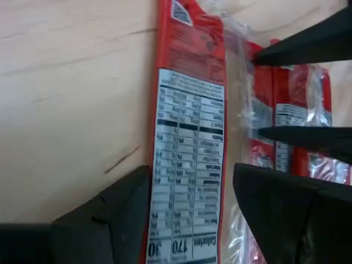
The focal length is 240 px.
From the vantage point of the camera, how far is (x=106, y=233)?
55mm

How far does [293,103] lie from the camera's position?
0.560 feet

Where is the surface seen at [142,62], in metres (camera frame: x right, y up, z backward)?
(-0.017, 0.034, -0.117)

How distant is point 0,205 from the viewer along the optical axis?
7.6 centimetres

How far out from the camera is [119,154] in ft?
0.346

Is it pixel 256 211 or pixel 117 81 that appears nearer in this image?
pixel 256 211

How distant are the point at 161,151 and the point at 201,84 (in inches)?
1.67

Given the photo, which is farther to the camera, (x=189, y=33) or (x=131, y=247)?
(x=189, y=33)

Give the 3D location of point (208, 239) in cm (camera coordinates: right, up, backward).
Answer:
(1.6, -5.3, -11.7)

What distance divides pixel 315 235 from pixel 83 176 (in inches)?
3.16

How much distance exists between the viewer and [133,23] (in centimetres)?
11.5

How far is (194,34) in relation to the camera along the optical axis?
126 millimetres

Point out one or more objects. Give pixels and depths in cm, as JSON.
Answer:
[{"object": "nutrition-label packet", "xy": [183, 221], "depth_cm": 11.0}]

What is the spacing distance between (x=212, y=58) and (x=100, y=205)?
9.8cm

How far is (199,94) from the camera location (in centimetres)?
12.2

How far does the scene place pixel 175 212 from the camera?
10.8 cm

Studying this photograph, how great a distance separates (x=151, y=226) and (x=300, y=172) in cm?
11.6

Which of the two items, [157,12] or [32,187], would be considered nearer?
[32,187]
